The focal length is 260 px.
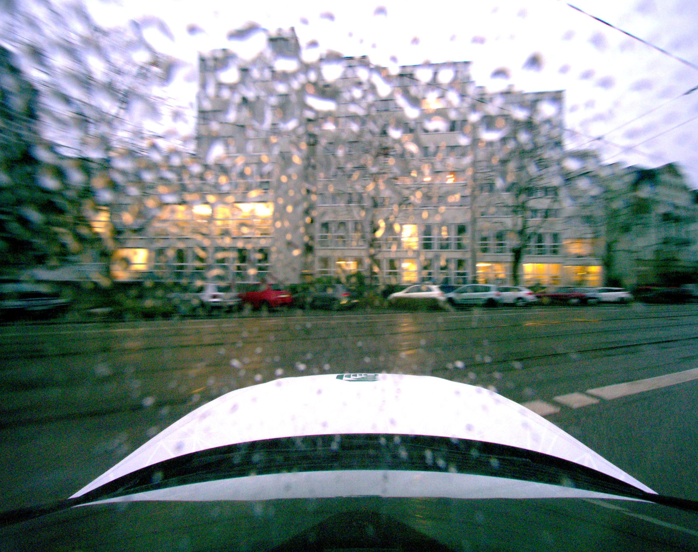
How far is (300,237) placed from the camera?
2731 centimetres

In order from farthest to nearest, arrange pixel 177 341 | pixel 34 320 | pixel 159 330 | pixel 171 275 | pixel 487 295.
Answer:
1. pixel 171 275
2. pixel 487 295
3. pixel 34 320
4. pixel 159 330
5. pixel 177 341

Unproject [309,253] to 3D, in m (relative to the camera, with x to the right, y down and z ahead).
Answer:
(-5.53, -2.54, 32.68)

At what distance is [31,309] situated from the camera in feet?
30.9

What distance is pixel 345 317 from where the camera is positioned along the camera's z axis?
11.0 metres

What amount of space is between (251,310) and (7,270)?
13.4m

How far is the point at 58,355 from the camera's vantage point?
4920 millimetres

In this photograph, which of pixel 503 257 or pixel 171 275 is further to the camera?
pixel 503 257

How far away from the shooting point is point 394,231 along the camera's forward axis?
33456mm

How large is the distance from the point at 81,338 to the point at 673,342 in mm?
14953

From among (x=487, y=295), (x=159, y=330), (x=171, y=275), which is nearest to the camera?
(x=159, y=330)

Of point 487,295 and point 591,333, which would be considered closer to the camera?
point 591,333

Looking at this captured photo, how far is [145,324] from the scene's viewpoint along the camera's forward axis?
8686 mm

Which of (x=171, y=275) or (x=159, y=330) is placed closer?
(x=159, y=330)

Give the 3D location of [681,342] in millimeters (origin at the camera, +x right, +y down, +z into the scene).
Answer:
(8580, 1751, 6846)

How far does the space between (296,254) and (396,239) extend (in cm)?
1345

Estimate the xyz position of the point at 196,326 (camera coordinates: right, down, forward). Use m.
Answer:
(-5.00, 1.63, 8.32)

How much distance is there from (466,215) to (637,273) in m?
30.4

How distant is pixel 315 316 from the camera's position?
11.2 meters

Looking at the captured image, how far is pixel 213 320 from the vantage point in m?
9.84

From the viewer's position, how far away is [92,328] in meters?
7.83

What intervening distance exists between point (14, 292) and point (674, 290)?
48.7m

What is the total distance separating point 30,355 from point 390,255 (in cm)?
2603
